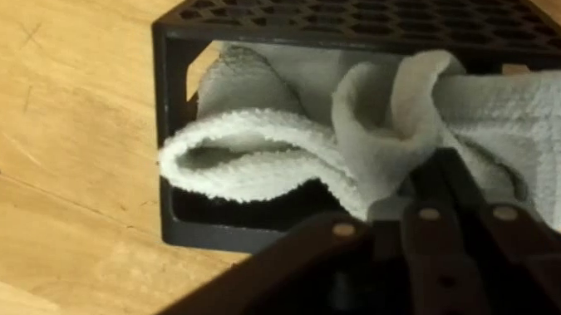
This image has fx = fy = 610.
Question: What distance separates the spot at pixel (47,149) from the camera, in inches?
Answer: 14.5 in

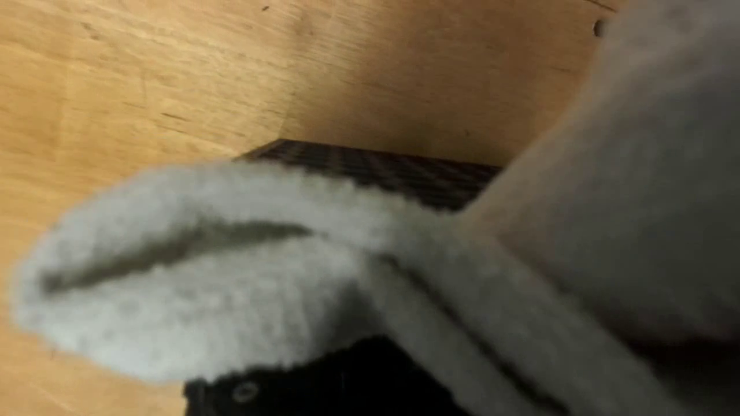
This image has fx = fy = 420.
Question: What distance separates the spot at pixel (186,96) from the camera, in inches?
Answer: 8.0 in

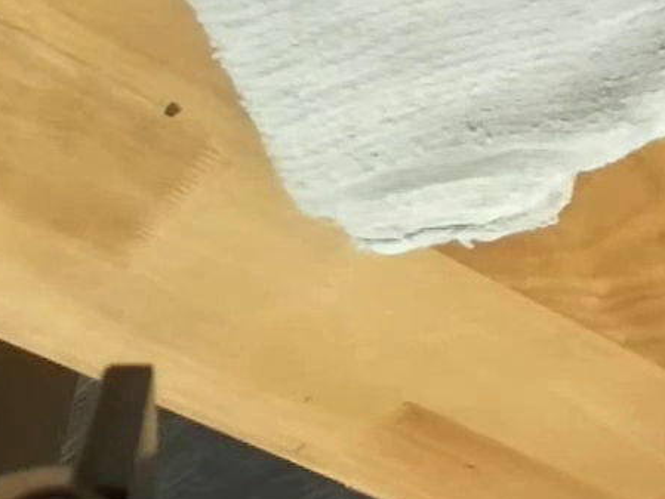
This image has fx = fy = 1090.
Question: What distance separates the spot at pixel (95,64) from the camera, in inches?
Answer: 12.5 in

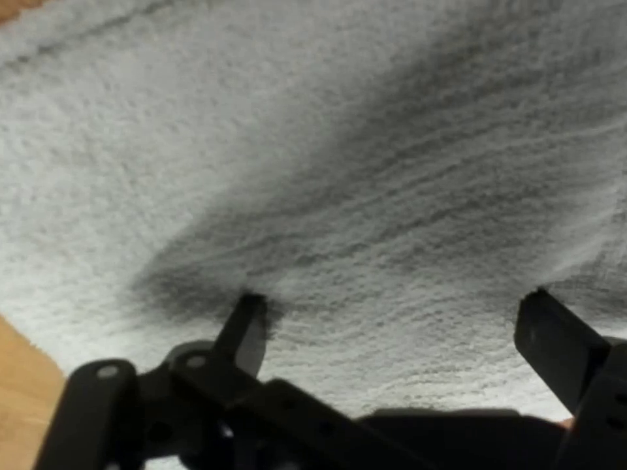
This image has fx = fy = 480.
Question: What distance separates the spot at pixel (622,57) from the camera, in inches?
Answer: 4.3 in

